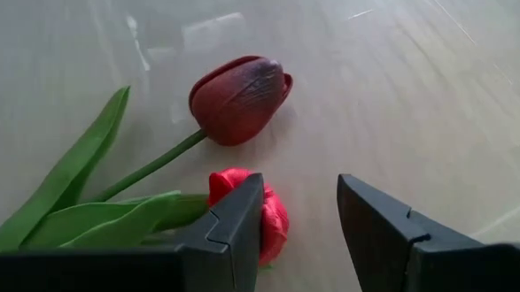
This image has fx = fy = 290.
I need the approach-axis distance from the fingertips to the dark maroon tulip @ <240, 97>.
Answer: 0.5 in
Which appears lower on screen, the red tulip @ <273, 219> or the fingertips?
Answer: The red tulip @ <273, 219>
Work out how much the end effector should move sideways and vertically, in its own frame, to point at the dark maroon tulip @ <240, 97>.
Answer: Left: 1.0 in; up: 1.2 in
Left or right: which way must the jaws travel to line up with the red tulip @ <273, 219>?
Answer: Left
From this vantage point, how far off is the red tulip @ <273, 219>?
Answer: 3.6 in
